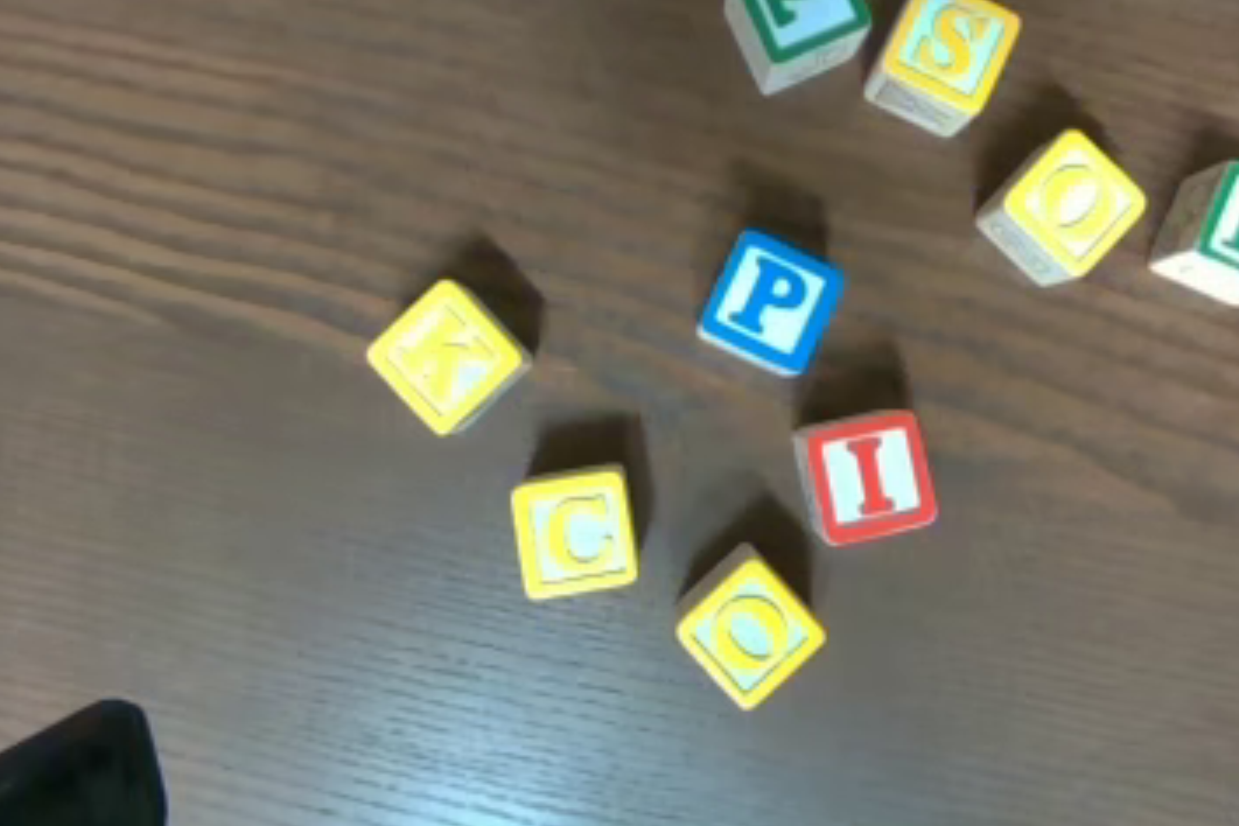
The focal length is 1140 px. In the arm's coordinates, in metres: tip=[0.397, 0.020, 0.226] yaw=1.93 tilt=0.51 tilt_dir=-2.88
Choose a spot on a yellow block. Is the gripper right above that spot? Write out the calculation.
Yellow block: pixel (568, 509)
Where the gripper would land: (649, 528)
Gap right in the picture ~ -0.021 m
Gap up in the picture ~ 0.008 m
Picture right, in the arm's axes = (cos(yaw), sin(yaw)) = (cos(1.93), sin(1.93)) = (-0.352, 0.936)
Picture up, in the arm's axes = (-sin(yaw), cos(yaw)) = (-0.936, -0.352)
Move = gap right * picture right + gap up * picture up = -0.021 * (-0.352, 0.936) + 0.008 * (-0.936, -0.352) = (0.000, -0.022) m
Goal = tip + move = (0.397, 0.020) + (0.000, -0.022) = (0.397, -0.002) m
Length of the move = sqrt(0.000**2 + (-0.022)**2) = 0.022 m
Lined up (within 0.02 m)? 0.022 >= 0.02, so no
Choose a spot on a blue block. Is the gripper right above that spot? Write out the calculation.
Blue block: pixel (778, 292)
Where the gripper would land: (649, 528)
Gap right in the picture ~ 0.033 m
Gap up in the picture ~ 0.065 m
Picture right, in the arm's axes = (cos(yaw), sin(yaw)) = (cos(1.93), sin(1.93)) = (-0.352, 0.936)
Picture up, in the arm's axes = (-sin(yaw), cos(yaw)) = (-0.936, -0.352)
Move = gap right * picture right + gap up * picture up = 0.033 * (-0.352, 0.936) + 0.065 * (-0.936, -0.352) = (-0.072, 0.008) m
Goal = tip + move = (0.397, 0.020) + (-0.072, 0.008) = (0.325, 0.028) m
Length of the move = sqrt((-0.072)**2 + 0.008**2) = 0.072 m
Lined up (within 0.02 m)? 0.072 >= 0.02, so no
